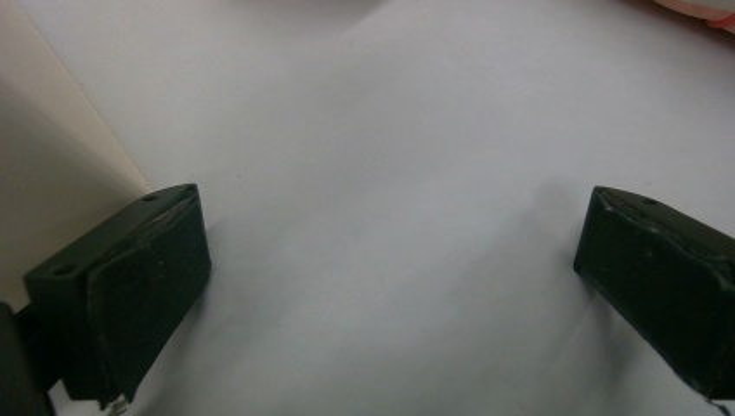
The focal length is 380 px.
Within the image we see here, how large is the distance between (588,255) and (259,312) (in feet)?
0.250

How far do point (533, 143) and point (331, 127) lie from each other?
0.196 ft

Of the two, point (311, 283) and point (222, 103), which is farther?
point (222, 103)

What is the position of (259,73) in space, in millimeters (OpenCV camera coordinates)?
(-34, -42, 119)

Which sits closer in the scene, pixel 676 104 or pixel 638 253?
pixel 638 253

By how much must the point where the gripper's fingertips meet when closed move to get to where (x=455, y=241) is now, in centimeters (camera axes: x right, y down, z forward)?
(1.3, 0.2, -1.4)

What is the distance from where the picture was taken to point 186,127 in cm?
11.0

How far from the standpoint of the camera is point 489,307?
92 mm

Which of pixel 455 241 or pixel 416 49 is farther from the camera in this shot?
pixel 416 49

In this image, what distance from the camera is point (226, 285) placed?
93 mm

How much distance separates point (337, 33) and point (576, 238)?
97mm

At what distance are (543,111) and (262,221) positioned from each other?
90 mm

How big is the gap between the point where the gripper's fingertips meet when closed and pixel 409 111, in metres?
0.036

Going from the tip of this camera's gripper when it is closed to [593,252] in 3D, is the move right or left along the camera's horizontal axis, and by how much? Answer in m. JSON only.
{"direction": "right", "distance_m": 0.038}

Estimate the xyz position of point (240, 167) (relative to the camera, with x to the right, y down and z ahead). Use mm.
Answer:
(-35, -11, 106)

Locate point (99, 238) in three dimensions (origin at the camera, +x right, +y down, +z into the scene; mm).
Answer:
(-44, 5, 61)

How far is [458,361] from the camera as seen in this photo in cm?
8.7

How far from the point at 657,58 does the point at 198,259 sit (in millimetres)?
154

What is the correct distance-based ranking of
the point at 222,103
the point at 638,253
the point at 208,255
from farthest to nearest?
1. the point at 222,103
2. the point at 208,255
3. the point at 638,253

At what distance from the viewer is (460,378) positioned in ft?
0.280

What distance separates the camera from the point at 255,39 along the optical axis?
0.408ft

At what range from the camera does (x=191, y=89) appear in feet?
0.380

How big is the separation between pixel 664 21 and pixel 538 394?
5.39 inches

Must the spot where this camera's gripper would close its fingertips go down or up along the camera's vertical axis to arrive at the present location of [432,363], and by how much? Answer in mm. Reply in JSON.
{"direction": "down", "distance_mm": 29}

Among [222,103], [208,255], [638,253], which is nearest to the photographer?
[638,253]

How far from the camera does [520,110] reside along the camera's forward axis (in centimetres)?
11.5

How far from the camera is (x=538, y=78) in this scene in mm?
120
